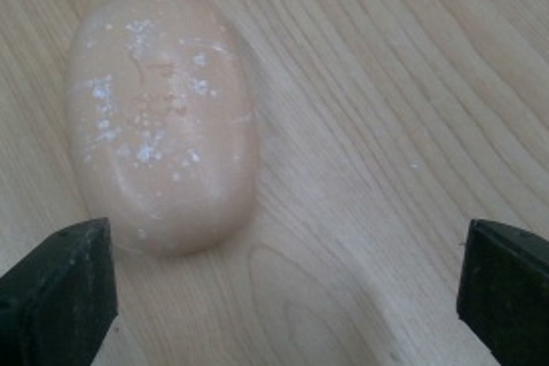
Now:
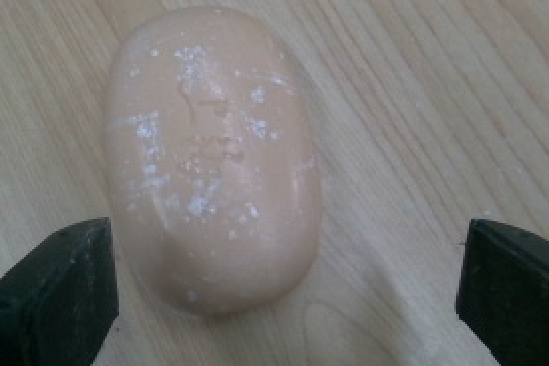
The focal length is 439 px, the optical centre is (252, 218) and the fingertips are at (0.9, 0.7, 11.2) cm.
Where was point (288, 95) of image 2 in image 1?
[227, 60]
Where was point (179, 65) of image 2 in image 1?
[130, 35]
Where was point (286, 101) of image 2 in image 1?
[225, 65]
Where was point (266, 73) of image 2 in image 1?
[207, 41]
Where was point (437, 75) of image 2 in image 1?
[369, 48]
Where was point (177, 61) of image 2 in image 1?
[129, 32]
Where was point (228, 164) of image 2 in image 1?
[172, 117]
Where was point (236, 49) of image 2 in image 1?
[181, 21]
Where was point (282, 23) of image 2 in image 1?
[230, 6]
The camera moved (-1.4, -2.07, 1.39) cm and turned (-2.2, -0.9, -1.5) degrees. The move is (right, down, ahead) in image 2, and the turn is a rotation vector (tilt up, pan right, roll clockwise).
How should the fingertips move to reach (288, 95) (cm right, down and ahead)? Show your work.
Same point in image 1: (227, 60)
Lens distortion: small
Without the rotation = (227, 60) rotated by (2.2, 0.9, 1.5) degrees = (238, 40)
Parallax in y = 40 - 95 = -55 px
Pixels from centre = 40 - 218 = -178 px
Depth = (focal length * move down - pixels from centre * move ahead) / parallax = (439 * (-2.07) - (-178) * 1.39) / (-55) = (-908.73 - (-247.42)) / (-55) = -661.31 / (-55) = 12.0 cm
Right of the camera = (x - centre x) * depth / focal length = (288 - 252) * 12.0 / 439 = 1.0 cm
Down from the camera = (y - centre y) * depth / focal length = (95 - 218) * 12.0 / 439 = -3.4 cm
From the fingertips = (right, down, depth) - fingertips = (1.0, -3.4, 12.0) - (0.9, 0.7, 11.2) = (0.1, -4.1, 0.8) cm
Between the fingers? no
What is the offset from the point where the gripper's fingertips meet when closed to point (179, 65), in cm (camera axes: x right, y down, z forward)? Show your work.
Same point in image 1: (130, 35)
Lens distortion: small
Without the rotation = (130, 35) rotated by (2.2, 0.9, 1.5) degrees = (140, 13)
Parallax in y = 13 - 65 = -52 px
Pixels from centre = 13 - 218 = -205 px
Depth = (focal length * move down - pixels from centre * move ahead) / parallax = (439 * (-2.07) - (-205) * 1.39) / (-52) = (-908.73 - (-284.95)) / (-52) = -623.78 / (-52) = 12.0 cm
Right of the camera = (x - centre x) * depth / focal length = (179 - 252) * 12.0 / 439 = -2.0 cm
Down from the camera = (y - centre y) * depth / focal length = (65 - 218) * 12.0 / 439 = -4.2 cm
From the fingertips = (right, down, depth) - fingertips = (-2.0, -4.2, 12.0) - (0.9, 0.7, 11.2) = (-2.9, -4.9, 0.8) cm
Between the fingers? no
